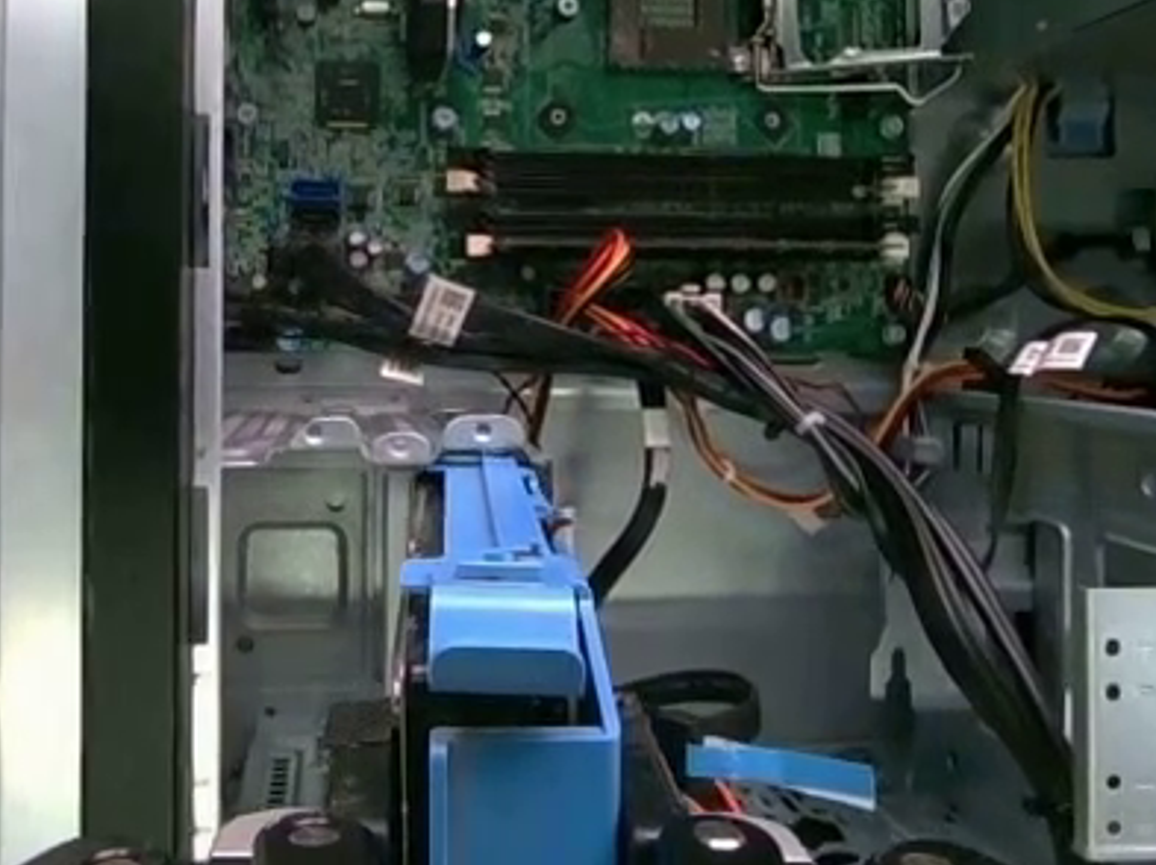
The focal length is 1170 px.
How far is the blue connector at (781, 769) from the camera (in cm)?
20.8
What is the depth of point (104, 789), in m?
0.228
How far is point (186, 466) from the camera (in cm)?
23.4
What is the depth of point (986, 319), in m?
0.416
